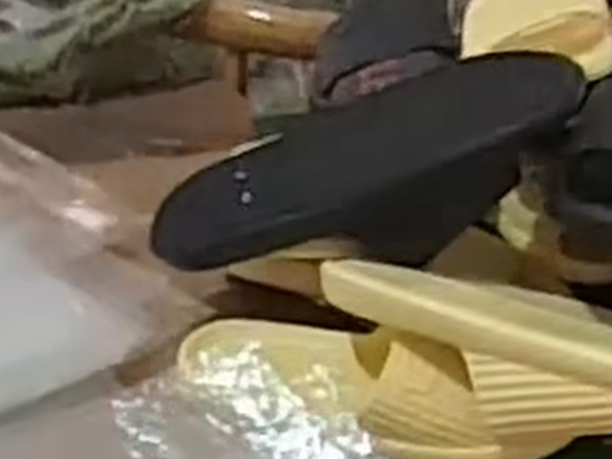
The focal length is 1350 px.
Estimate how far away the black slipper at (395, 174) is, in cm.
83.1
